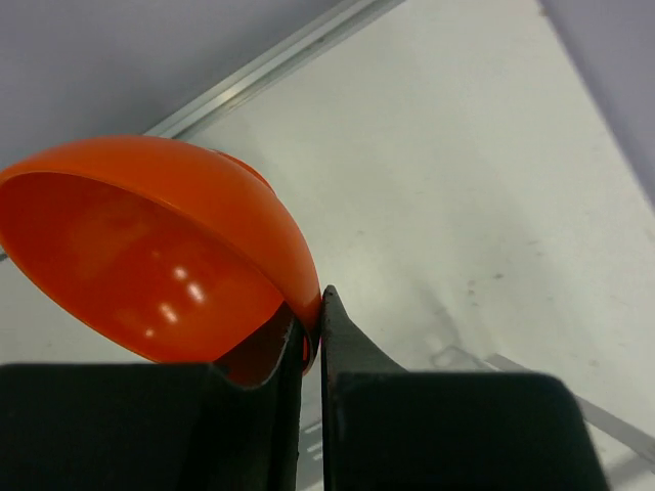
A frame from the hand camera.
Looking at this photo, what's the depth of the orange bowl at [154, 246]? 17.9 cm from the camera.
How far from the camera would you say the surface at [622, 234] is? About 48.8 cm.
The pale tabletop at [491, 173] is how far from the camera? The pale tabletop at [491, 173] sits about 45.7 cm away.
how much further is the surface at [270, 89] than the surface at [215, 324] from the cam by 23.6 cm
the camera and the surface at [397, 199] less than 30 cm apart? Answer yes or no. no
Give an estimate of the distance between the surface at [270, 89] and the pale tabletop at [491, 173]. About 26.4 cm.
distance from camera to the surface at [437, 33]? The depth is 44.0 cm.
